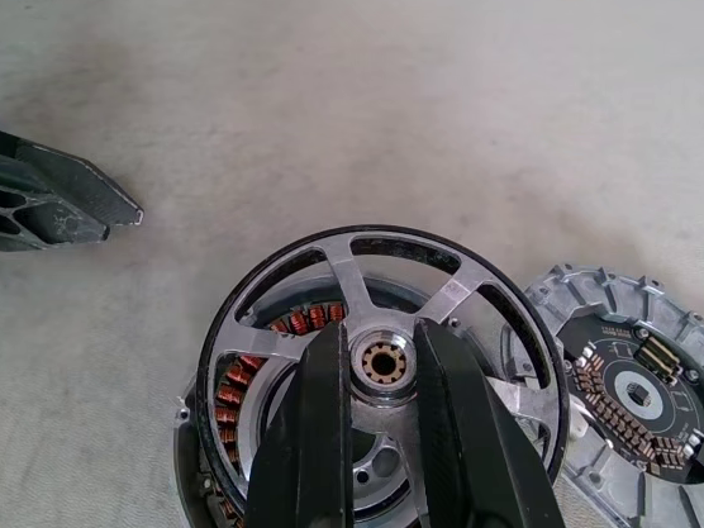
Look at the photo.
Which of point (505,391) and point (13,422) is the camera farther from?
[A] point (13,422) [B] point (505,391)
A

When you look at this photo, can you tell me which of the two, the lid at (642,436) or point (205,514), is positioned farther away from the camera that took it?
[A] the lid at (642,436) [B] point (205,514)
A

point (204,181) vs point (422,352), which is further away
[A] point (422,352) [B] point (204,181)
B

What distance separates point (440,336) from the camera?
[A] 12.7 cm [B] 25.7 cm [C] 18.1 cm [D] 9.0 cm
D

